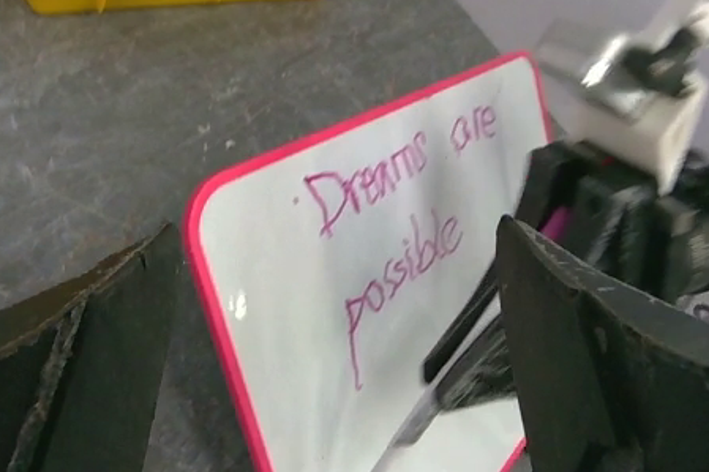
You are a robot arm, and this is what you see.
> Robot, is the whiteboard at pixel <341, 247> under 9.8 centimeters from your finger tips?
No
